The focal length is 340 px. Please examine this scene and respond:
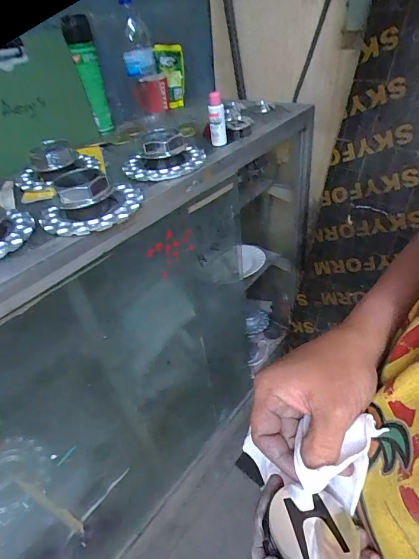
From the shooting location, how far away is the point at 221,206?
0.736 meters

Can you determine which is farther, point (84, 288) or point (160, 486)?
point (160, 486)

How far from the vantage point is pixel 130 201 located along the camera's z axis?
0.551 metres

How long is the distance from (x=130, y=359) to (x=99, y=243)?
0.295 metres

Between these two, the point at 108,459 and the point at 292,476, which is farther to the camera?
the point at 108,459

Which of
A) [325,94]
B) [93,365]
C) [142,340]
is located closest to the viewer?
[93,365]

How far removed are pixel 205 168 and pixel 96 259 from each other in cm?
26.2

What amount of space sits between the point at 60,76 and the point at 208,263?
0.527 meters

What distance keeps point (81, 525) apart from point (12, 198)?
27.56 inches

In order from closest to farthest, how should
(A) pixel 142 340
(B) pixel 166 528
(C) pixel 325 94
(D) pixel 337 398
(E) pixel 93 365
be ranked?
(D) pixel 337 398
(E) pixel 93 365
(A) pixel 142 340
(C) pixel 325 94
(B) pixel 166 528

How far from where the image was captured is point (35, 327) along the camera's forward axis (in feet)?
1.725

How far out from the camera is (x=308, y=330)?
1.095m

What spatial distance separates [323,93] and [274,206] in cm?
35.7

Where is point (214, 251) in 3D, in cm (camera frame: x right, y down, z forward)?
(1.2, -6.5, 78.7)

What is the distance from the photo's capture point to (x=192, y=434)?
3.408ft

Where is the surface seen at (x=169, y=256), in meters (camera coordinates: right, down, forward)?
(-0.078, -0.044, 0.667)

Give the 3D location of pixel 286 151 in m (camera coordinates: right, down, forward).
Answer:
(0.212, -0.353, 0.945)

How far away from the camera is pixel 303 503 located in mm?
237

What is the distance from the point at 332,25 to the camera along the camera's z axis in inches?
33.19

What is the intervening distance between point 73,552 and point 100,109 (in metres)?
1.026

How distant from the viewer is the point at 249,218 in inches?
44.21

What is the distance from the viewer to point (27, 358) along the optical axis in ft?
1.760

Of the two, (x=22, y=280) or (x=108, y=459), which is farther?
(x=108, y=459)
